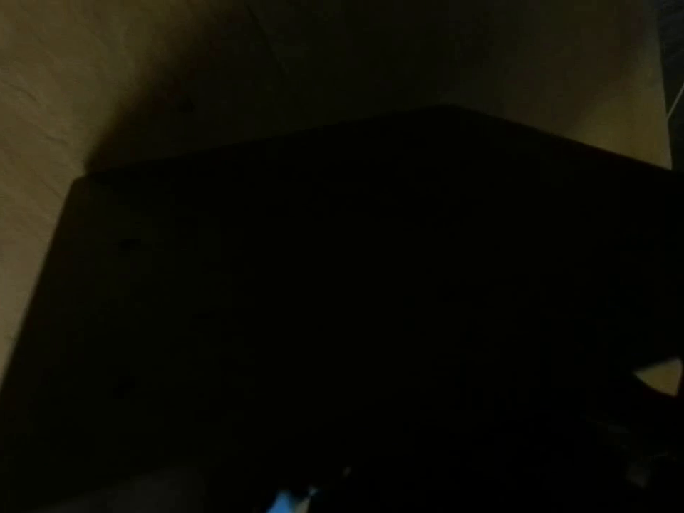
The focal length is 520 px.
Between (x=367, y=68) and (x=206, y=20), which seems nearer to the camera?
(x=206, y=20)

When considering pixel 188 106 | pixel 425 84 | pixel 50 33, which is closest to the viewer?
pixel 50 33

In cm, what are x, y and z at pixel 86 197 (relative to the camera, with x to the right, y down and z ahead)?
(-7.3, -1.7, 14.6)

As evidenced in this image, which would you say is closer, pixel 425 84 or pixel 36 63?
pixel 36 63

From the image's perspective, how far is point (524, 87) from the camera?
0.210 meters

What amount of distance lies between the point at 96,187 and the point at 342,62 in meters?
0.091

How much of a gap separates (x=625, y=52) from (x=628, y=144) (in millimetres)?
42

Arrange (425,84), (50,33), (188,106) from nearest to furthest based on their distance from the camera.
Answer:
1. (50,33)
2. (188,106)
3. (425,84)

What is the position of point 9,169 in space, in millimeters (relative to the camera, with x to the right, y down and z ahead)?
(-104, -27, 159)

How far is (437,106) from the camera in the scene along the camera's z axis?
0.197 metres

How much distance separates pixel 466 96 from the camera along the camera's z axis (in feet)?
0.665

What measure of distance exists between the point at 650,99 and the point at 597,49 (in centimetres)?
4.0

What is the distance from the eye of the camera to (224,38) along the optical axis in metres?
0.164

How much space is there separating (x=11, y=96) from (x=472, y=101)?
0.520ft

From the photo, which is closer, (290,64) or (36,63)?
(36,63)

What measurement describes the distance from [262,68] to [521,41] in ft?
0.326

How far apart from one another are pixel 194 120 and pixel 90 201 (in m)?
0.047

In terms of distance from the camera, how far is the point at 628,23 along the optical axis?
8.37 inches

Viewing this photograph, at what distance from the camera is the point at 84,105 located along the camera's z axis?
158 mm

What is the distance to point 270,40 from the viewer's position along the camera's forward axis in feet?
0.555

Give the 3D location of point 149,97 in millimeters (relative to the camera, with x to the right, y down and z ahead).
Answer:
(-61, -51, 164)

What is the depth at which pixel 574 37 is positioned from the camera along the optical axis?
207mm

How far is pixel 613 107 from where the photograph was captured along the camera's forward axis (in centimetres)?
22.8
